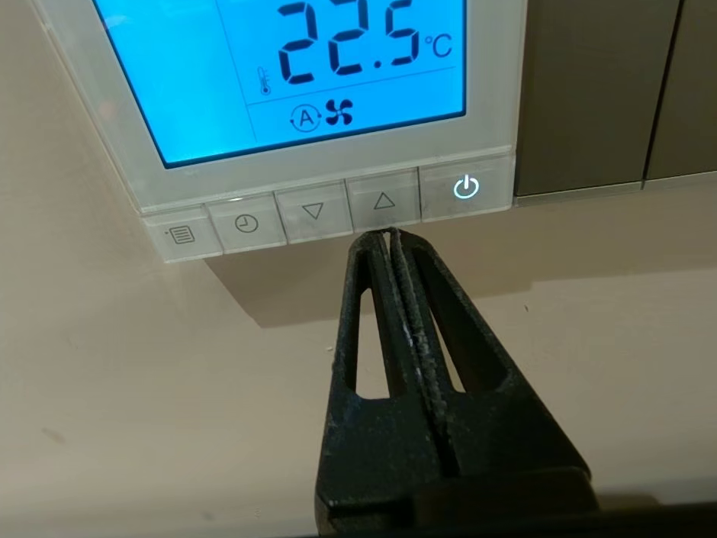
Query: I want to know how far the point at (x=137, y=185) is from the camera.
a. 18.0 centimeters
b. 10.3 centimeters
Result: b
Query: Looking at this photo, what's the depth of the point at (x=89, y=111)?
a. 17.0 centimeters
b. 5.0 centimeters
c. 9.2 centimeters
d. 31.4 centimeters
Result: c
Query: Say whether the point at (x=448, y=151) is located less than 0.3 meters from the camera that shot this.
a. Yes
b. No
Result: a
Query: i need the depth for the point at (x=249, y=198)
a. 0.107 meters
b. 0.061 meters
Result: a
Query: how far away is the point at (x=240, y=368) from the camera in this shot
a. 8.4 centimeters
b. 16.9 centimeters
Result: b
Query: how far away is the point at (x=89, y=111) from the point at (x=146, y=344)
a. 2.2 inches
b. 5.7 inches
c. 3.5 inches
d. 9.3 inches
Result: c
